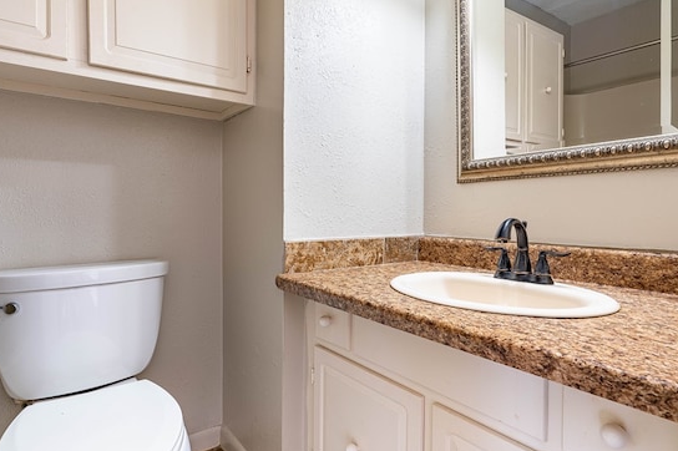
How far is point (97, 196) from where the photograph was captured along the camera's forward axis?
128 cm

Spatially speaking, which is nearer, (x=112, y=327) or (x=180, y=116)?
(x=112, y=327)

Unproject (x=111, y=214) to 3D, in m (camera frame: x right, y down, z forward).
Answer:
(-0.77, -0.04, 1.31)

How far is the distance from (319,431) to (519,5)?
1397 millimetres

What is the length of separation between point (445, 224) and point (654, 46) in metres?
0.72

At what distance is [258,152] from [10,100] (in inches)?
29.0

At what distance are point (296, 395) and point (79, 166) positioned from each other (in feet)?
3.30

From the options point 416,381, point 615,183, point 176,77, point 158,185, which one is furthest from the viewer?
point 158,185

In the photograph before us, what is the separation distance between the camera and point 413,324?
681mm

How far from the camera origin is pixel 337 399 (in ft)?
3.30

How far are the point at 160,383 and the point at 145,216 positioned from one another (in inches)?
24.3

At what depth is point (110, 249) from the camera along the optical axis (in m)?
1.31

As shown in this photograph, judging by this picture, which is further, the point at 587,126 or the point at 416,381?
the point at 587,126

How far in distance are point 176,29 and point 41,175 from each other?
61 centimetres

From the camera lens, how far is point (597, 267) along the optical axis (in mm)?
936

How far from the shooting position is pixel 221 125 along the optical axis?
59.1 inches

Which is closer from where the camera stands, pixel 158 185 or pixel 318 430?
pixel 318 430

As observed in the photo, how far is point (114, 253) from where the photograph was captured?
1315 mm

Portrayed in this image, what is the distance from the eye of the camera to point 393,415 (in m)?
0.84

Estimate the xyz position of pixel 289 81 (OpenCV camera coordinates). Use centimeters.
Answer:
(-14, -41, 109)

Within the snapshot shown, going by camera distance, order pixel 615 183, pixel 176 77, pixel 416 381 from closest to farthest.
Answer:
pixel 416 381, pixel 615 183, pixel 176 77

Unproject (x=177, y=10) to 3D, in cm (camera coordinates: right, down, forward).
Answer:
(-47, -63, 111)

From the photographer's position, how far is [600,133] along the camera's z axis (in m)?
0.97
